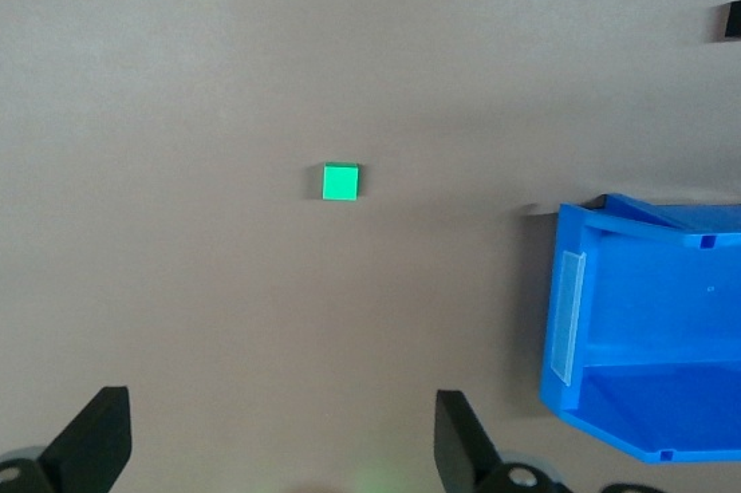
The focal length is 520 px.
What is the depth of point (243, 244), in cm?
59.7
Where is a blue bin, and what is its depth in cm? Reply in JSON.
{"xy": [641, 371], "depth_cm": 64.4}
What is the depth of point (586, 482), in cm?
69.0
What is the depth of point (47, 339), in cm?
62.8
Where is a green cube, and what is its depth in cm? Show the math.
Position in the image: (341, 180)
Edge pixels: (341, 164), (341, 200)
Size in pixels = 200 − 164 = 36 px
Real size ≈ 3.9 cm
Depth = focal length × real size / size in pixels = 520 × 3.9 / 36 = 56.3 cm
